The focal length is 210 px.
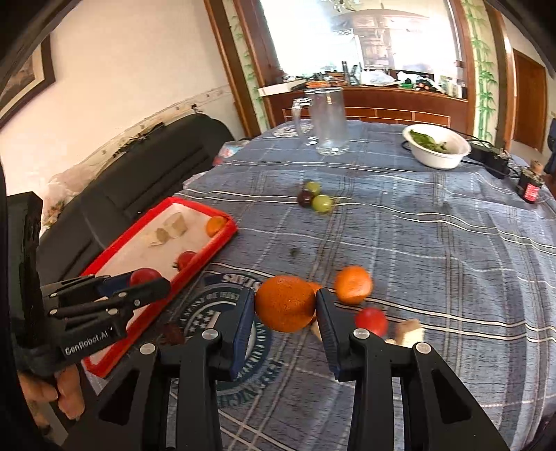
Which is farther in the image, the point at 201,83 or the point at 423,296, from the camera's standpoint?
the point at 201,83

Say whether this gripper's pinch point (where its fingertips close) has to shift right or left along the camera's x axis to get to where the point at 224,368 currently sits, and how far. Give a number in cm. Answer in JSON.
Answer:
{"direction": "left", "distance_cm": 2.2}

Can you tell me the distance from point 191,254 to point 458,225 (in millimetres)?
362

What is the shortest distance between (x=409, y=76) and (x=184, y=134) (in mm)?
1366

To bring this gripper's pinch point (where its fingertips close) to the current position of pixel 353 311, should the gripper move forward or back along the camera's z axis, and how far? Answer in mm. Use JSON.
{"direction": "forward", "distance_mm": 58}

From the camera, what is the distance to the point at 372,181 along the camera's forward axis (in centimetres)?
30.9

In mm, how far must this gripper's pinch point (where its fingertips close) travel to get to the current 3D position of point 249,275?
123

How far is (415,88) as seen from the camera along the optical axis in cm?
74.2

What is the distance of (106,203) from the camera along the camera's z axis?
2.458 feet

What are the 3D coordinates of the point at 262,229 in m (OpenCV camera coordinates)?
(-0.030, -0.013, 0.307)

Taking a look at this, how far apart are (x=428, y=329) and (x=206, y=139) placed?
1.38 metres

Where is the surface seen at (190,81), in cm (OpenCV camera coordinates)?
(-68.5, -115.5, 113.4)

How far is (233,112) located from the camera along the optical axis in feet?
5.07

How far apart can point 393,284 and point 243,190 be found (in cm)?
30.1

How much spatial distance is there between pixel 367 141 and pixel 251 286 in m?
0.45

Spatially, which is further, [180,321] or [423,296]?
[180,321]

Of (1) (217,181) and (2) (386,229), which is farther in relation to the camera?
(1) (217,181)

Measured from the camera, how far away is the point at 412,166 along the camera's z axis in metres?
0.35

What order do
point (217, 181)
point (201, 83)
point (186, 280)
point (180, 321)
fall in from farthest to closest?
point (201, 83), point (217, 181), point (186, 280), point (180, 321)

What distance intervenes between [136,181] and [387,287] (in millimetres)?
1142

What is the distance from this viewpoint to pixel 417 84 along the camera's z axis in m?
0.74

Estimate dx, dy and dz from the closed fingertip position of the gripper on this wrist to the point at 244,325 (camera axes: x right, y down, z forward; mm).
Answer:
(-19, 3, -39)

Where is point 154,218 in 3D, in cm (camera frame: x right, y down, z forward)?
(-25.9, -4.1, 37.0)

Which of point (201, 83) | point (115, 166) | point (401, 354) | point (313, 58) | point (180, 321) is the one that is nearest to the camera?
point (401, 354)

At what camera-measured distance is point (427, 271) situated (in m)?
0.20

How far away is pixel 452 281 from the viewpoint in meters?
0.18

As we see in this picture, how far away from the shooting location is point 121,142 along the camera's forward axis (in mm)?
897
